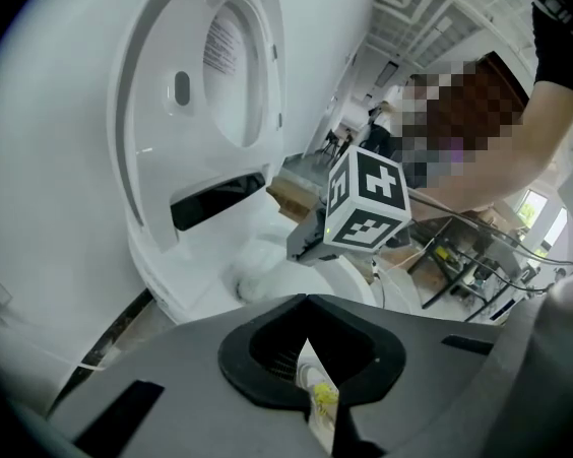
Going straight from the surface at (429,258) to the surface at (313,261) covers 1.744 m.
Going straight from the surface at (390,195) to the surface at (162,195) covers 0.241 m.
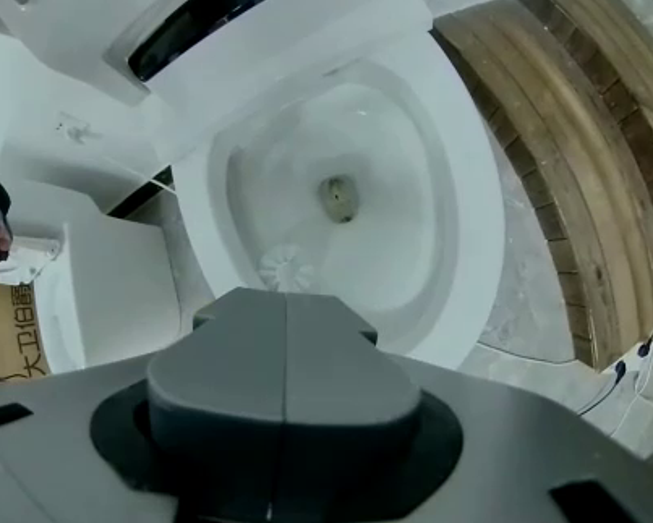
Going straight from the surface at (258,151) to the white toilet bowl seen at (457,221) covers 0.328 m.
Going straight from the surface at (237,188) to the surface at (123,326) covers 0.533 m.
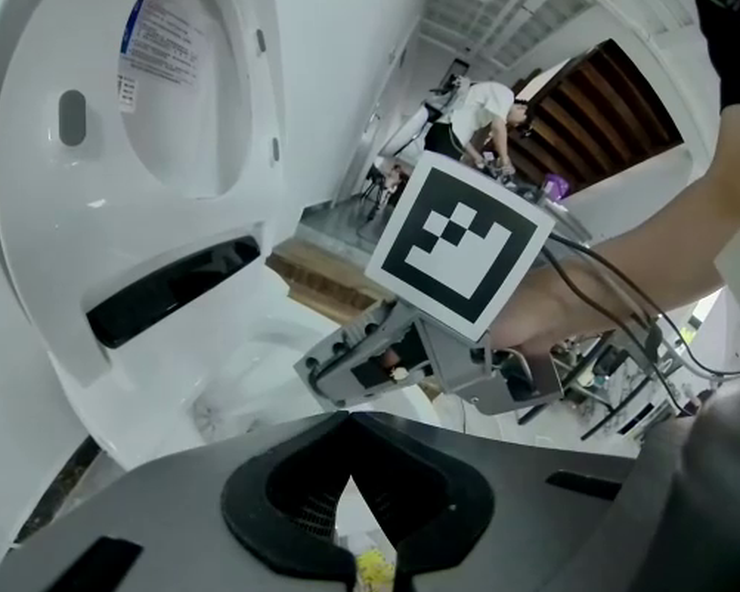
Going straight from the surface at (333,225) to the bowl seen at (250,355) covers 1.374 m.
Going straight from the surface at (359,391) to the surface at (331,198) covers 2.108 m.
